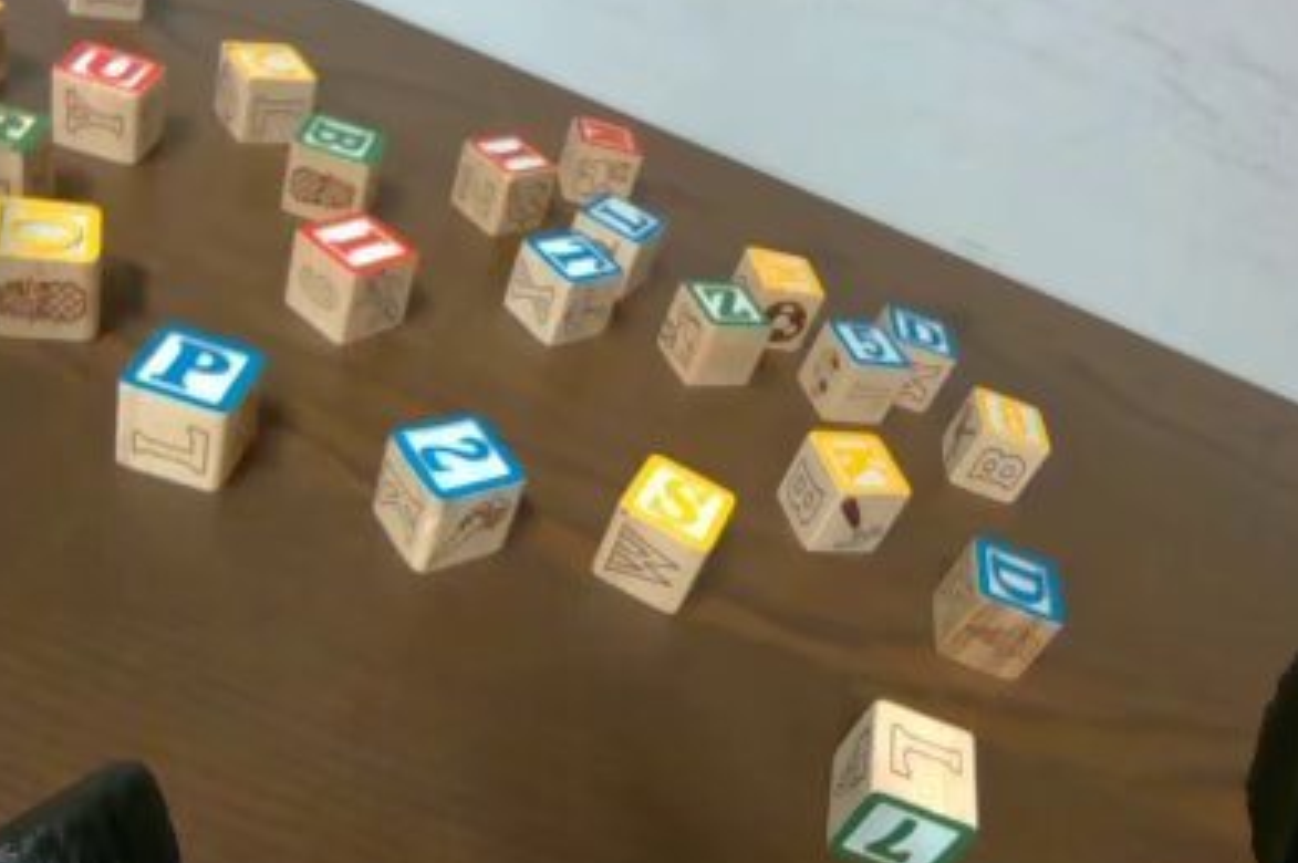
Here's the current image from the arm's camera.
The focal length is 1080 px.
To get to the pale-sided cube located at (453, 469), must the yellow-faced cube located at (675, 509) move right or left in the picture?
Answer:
Left
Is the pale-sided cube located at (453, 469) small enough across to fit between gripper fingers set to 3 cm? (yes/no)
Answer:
No
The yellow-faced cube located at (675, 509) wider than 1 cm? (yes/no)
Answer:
Yes
